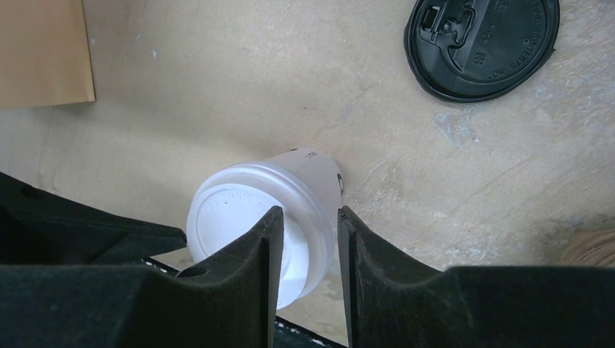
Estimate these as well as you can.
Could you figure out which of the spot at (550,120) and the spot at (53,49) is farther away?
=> The spot at (53,49)
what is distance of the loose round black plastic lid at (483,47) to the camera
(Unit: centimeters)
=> 20 cm
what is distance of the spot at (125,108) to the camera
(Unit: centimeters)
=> 32 cm
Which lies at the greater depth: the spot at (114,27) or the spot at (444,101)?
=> The spot at (114,27)
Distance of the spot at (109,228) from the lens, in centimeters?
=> 17 cm
